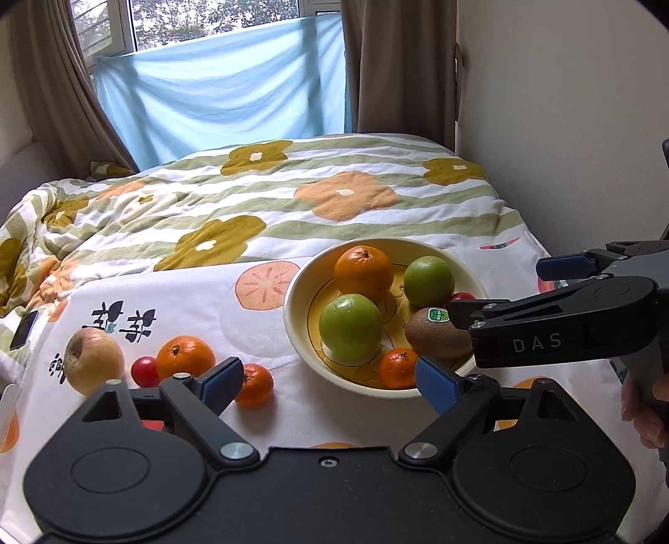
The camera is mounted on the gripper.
From the look of it, the spot at pixel [571, 325] is 9.1 cm from the camera.
The range from the camera to the spot at pixel [269, 265] is 39.0 cm.
Looking through the camera, the spot at pixel [386, 197] is about 84.2 cm away.
